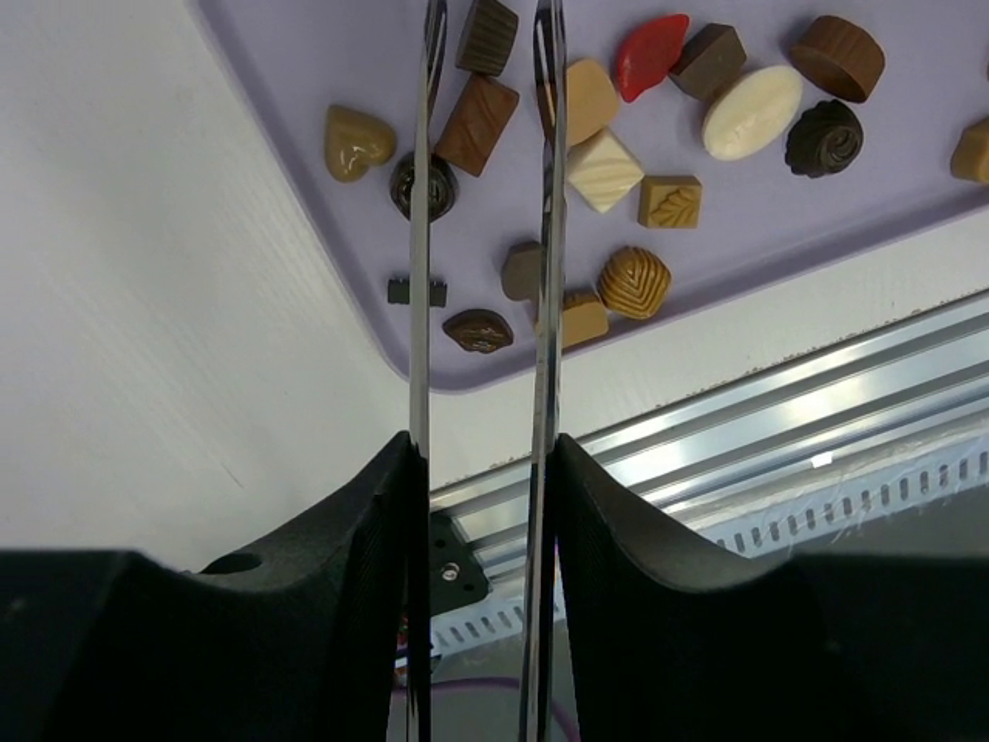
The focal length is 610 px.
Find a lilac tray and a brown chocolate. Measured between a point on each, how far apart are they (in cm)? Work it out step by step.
Lilac tray: pixel (303, 54), depth: about 22.5 cm
Brown chocolate: pixel (486, 107), depth: about 22.5 cm
Gap in the image plane: about 7.1 cm
Depth gap = 22.5 - 22.5 = 0.0 cm
Straight-line distance = sqrt(gap in the image plane^2 + depth gap^2) = sqrt(7.1^2 + 0.0^2) = 7.1 cm
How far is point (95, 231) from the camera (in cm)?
25.6
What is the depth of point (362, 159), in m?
0.236
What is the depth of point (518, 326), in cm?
28.5
